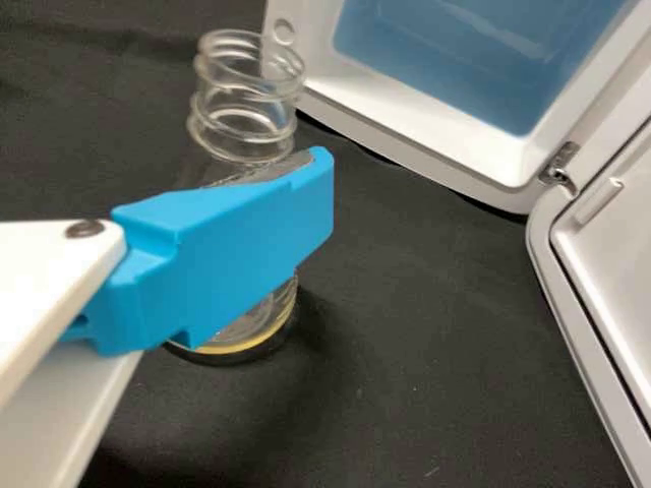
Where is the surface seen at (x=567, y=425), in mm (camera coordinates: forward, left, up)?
(249, -136, -101)

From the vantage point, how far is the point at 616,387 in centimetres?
24.9

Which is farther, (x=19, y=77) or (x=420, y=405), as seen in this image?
(x=19, y=77)

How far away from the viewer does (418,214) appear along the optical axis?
343 mm

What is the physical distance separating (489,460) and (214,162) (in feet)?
0.639

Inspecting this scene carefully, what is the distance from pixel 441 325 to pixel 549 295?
93 millimetres

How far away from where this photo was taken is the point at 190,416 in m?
0.199

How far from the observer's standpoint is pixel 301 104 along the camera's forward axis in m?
0.384

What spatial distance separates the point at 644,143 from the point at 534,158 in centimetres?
9.6

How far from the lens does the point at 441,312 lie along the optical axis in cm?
28.1

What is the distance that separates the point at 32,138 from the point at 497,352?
1.060 ft

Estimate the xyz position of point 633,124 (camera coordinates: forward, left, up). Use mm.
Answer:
(271, -189, 73)

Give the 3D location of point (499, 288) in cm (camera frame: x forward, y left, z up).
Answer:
(31.0, -12.4, -3.0)

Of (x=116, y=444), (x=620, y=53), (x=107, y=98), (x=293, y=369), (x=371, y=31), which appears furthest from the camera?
(x=371, y=31)

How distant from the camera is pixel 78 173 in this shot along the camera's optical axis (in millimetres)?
279

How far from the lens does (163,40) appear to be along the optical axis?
417 millimetres

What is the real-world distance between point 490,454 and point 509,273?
13.8 cm

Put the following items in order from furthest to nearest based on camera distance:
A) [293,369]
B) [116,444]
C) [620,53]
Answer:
[620,53] → [293,369] → [116,444]

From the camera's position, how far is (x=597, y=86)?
302 mm

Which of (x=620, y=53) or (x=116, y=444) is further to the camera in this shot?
(x=620, y=53)

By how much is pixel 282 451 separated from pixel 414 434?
67 millimetres

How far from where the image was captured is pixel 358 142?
38.4cm
